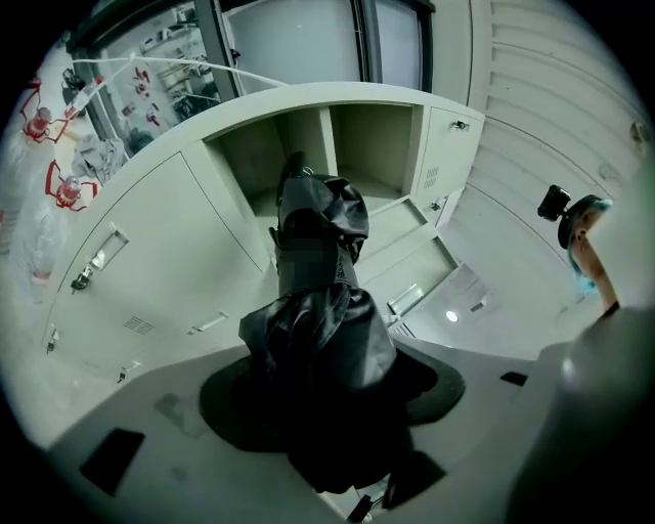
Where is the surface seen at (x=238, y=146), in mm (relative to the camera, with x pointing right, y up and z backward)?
(-311, 395, -413)

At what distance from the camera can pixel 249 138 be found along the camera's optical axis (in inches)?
16.22

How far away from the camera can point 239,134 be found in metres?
0.387

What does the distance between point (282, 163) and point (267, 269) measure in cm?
45.8

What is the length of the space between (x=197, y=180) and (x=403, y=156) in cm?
44.6

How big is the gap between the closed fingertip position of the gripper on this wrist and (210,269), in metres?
0.263

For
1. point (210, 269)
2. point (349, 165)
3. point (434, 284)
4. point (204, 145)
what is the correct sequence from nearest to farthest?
1. point (204, 145)
2. point (210, 269)
3. point (434, 284)
4. point (349, 165)

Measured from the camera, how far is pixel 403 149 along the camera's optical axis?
0.325m

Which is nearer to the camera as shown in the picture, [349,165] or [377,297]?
[377,297]

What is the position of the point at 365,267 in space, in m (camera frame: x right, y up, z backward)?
(0.078, -0.013, -0.326)

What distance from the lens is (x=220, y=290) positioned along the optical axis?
28.1 cm

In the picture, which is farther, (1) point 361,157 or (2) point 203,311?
(1) point 361,157

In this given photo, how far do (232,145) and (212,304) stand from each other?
1.661 feet

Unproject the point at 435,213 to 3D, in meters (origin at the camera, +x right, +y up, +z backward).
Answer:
(0.455, 0.208, -0.574)

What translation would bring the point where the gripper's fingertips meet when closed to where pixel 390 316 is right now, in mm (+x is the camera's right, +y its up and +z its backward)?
(115, -58, -181)

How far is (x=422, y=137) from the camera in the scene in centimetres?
27.5

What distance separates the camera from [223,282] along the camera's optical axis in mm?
275

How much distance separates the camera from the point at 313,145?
0.297 metres

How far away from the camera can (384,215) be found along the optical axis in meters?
0.387

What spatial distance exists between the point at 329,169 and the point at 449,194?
1.911ft

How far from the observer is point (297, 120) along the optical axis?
0.292 m

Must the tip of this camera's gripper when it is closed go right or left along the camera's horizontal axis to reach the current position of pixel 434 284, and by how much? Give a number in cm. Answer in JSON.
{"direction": "right", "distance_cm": 24.9}

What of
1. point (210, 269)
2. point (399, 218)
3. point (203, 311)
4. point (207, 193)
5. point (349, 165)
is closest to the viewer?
point (207, 193)

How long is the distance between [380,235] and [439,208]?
0.346 meters

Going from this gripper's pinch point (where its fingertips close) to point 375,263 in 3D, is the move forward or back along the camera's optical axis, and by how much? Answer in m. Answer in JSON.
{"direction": "forward", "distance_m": 0.221}

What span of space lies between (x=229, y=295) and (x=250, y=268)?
8.6 centimetres

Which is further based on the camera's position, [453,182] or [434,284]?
[453,182]
